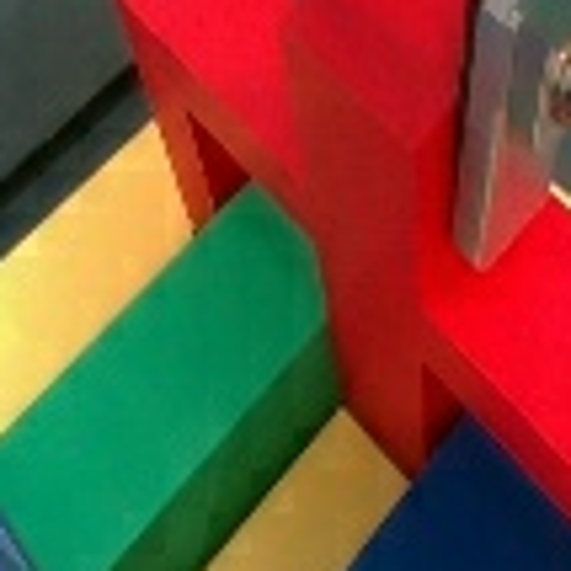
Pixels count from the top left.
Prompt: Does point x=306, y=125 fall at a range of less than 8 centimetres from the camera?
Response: no

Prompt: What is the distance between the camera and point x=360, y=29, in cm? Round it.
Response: 13 centimetres

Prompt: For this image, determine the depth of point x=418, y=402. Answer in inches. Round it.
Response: 7 inches

